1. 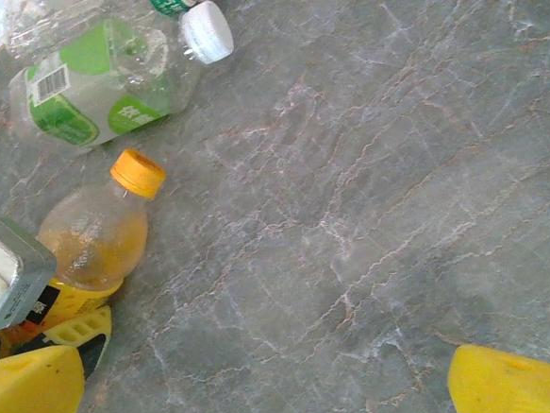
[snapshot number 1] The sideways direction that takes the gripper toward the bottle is left.
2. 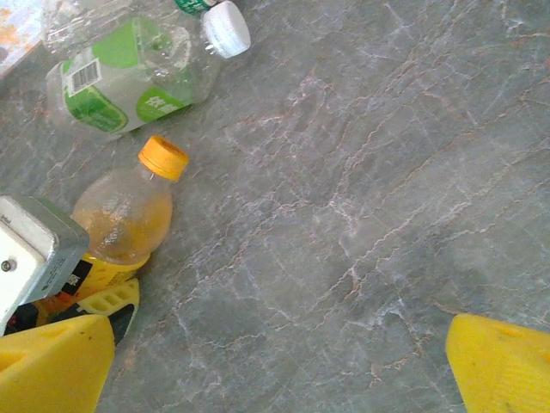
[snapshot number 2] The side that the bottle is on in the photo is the left.
